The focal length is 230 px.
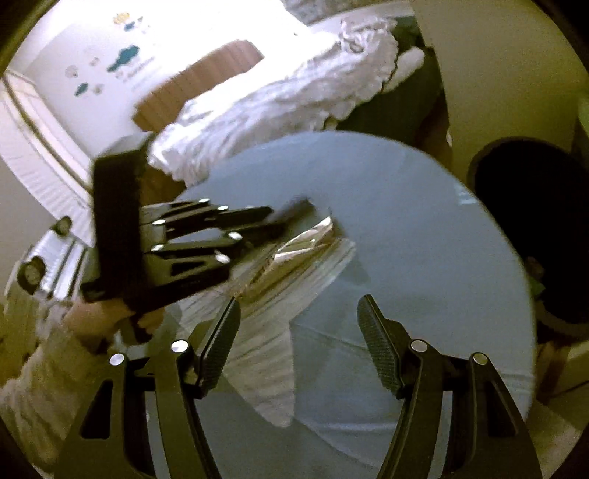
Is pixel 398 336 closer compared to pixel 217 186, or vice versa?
pixel 398 336

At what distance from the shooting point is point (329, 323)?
14.9 cm

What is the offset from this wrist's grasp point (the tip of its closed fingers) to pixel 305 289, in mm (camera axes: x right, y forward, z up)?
(5, 44, 3)

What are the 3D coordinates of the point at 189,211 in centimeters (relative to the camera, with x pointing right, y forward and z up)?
(-11.0, 21.4, 3.4)

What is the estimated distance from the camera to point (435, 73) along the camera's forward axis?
768mm

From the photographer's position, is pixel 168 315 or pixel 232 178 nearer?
pixel 168 315

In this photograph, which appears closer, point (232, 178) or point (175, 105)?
point (232, 178)

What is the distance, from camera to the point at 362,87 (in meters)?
0.607

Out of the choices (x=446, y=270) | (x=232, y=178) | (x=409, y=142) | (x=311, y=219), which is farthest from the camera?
(x=409, y=142)

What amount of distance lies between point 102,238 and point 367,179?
221 mm

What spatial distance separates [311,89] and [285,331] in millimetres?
730

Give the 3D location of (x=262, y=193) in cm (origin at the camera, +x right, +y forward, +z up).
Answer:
(-4.2, 27.2, 6.2)

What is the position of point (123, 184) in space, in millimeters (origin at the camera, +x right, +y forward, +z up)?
(-99, 100, 34)

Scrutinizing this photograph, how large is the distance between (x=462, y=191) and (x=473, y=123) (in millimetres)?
476

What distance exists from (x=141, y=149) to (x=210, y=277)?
9.4 cm

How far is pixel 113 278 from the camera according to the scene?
120 millimetres

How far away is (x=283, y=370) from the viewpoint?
143mm

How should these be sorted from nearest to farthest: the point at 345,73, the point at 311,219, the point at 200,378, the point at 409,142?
the point at 200,378, the point at 311,219, the point at 345,73, the point at 409,142

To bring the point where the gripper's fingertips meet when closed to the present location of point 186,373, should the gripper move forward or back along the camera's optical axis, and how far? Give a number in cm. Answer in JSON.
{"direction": "back", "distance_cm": 6.5}

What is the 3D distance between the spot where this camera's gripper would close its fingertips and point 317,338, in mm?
35

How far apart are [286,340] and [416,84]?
1082 millimetres

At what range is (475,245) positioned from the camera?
12.3 centimetres

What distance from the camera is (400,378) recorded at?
63mm

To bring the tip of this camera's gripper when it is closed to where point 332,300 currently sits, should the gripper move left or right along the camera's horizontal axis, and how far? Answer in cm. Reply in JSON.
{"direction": "right", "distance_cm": 2.4}

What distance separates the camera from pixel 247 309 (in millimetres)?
188

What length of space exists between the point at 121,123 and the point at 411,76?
98.47 inches

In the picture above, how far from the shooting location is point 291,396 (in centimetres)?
12.9
